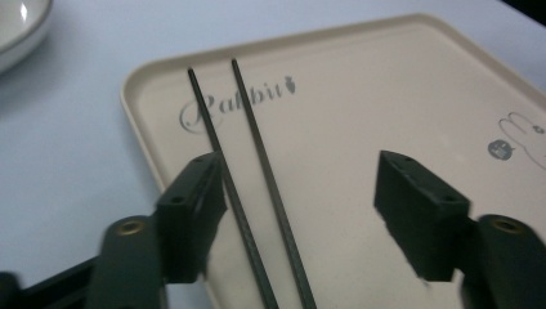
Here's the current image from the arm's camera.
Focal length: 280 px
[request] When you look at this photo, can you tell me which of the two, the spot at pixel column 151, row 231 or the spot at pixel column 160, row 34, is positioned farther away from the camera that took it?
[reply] spot at pixel column 160, row 34
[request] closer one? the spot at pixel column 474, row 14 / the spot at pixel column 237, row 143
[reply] spot at pixel column 237, row 143
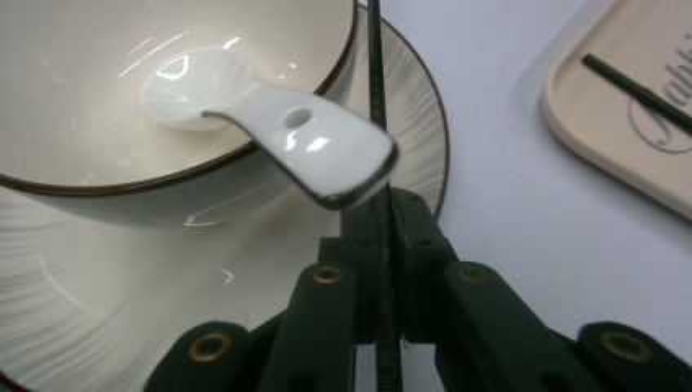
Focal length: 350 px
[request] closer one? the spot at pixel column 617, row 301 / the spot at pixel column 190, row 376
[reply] spot at pixel column 190, row 376
